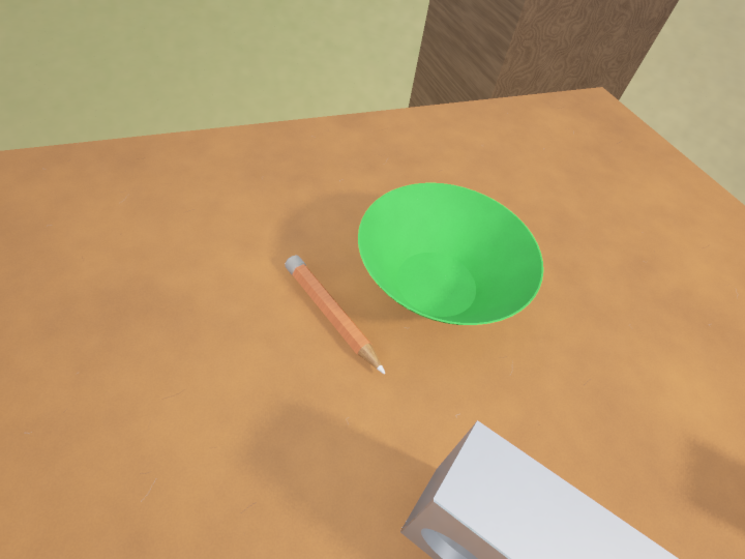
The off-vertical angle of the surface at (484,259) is 39 deg.
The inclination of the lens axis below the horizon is 52 deg.
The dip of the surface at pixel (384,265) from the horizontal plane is 51 deg.
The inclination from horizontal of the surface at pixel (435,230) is 51 deg.
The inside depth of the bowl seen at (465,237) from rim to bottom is 3.5 centimetres.
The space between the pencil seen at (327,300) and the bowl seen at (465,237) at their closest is 2.6 centimetres.
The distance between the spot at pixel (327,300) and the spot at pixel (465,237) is 10.1 centimetres.
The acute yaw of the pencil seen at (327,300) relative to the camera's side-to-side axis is 52 deg.
